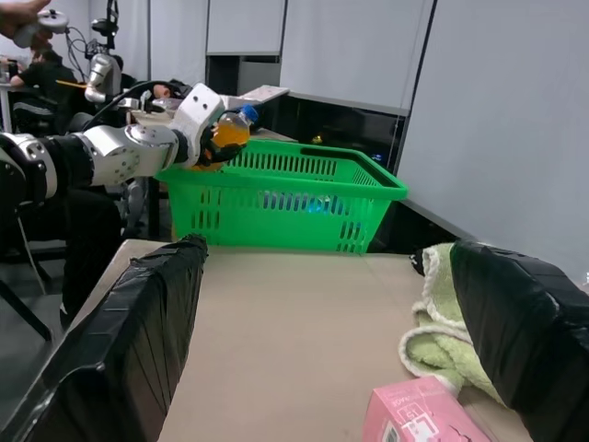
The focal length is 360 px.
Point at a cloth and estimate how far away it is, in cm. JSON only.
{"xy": [436, 349], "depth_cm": 34.7}
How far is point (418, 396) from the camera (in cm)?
26.5
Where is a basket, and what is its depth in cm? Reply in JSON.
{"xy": [285, 195], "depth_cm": 56.6}
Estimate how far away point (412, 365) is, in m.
0.34
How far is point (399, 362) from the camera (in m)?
0.38
